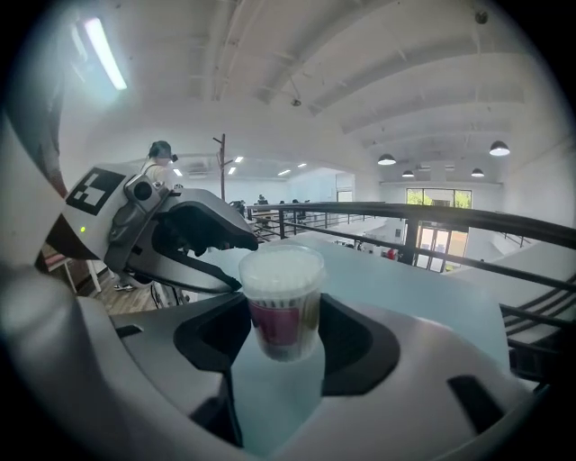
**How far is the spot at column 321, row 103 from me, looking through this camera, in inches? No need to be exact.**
112

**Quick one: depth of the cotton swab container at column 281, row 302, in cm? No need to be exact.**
6

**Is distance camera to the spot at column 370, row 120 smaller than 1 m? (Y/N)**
N

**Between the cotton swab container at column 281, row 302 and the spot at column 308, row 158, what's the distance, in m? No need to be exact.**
4.38

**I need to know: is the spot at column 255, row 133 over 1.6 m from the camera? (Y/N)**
Y

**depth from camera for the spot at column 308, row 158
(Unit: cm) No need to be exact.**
384

